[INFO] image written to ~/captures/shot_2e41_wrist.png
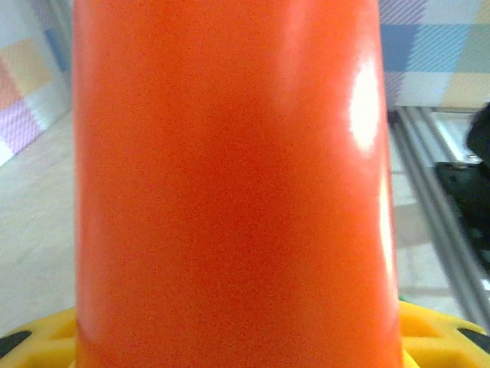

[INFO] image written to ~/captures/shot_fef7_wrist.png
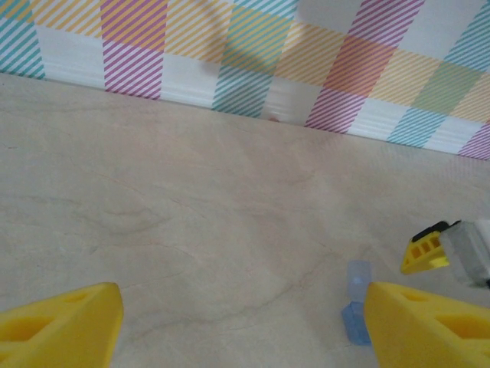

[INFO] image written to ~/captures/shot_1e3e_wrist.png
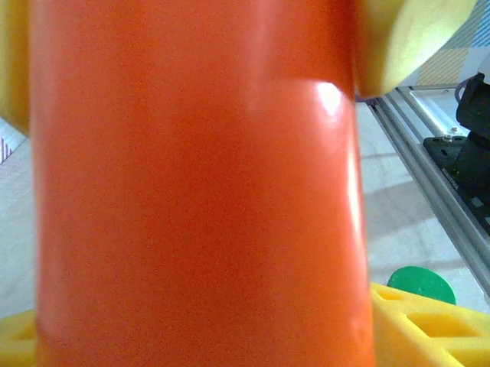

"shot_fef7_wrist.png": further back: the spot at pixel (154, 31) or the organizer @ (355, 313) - the spot at pixel (154, 31)
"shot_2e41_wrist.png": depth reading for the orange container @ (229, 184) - 1.9 in
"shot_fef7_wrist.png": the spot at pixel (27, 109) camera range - 16.1 in
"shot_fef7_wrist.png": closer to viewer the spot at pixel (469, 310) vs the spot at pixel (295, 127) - the spot at pixel (469, 310)
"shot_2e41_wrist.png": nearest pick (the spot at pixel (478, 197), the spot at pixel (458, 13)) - the spot at pixel (478, 197)
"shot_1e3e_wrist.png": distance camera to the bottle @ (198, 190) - 1.8 in
